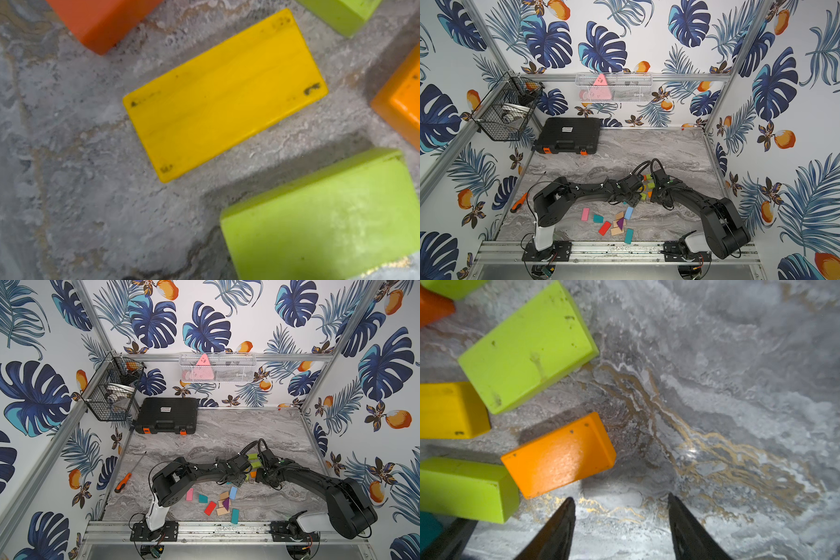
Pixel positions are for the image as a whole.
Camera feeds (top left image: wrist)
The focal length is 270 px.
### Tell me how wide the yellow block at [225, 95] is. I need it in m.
Approx. 0.028 metres

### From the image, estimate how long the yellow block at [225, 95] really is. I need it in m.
Approx. 0.057 metres

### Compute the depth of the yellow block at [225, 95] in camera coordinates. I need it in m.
Approx. 0.082 metres

